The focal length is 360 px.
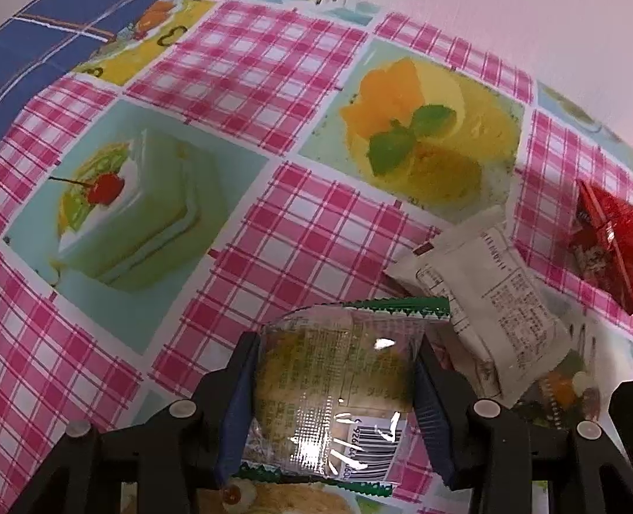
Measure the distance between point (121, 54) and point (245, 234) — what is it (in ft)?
0.620

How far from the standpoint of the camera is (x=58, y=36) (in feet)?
0.734

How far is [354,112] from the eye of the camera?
0.194 m

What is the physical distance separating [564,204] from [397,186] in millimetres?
110

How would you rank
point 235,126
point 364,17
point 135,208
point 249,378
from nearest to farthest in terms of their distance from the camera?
point 249,378
point 135,208
point 235,126
point 364,17

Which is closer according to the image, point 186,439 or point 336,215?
point 186,439

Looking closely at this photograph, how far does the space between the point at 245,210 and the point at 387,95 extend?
0.369 ft

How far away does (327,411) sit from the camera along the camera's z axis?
0.096m

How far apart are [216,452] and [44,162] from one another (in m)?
0.199

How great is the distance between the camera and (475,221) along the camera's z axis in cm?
15.5

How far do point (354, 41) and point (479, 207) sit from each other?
5.58 inches

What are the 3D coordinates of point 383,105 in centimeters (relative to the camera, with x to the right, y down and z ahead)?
(3.9, -8.9, 19.6)

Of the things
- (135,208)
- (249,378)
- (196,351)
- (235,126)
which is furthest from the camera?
(235,126)

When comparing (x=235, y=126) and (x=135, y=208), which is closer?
(x=135, y=208)

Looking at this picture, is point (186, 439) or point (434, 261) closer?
point (186, 439)

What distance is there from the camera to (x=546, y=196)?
182 millimetres

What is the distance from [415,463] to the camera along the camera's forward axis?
12.5 cm

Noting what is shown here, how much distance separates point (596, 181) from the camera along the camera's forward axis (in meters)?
0.188

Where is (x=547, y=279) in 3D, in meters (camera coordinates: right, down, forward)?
(0.123, 0.013, 0.164)

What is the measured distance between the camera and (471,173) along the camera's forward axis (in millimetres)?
183

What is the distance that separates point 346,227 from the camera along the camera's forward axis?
166 millimetres

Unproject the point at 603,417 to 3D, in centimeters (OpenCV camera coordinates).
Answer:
(15.6, 9.0, 13.5)
